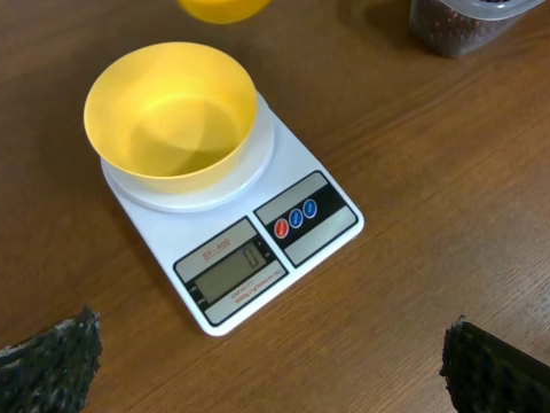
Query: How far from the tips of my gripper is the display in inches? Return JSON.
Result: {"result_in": 7.4}
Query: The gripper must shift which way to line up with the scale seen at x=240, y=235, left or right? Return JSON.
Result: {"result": "left"}
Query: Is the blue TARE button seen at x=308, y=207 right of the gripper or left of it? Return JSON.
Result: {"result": "right"}
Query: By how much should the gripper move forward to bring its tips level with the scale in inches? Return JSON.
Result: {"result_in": 7.0}
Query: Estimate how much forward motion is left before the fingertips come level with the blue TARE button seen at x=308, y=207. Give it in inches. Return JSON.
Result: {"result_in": 7.9}
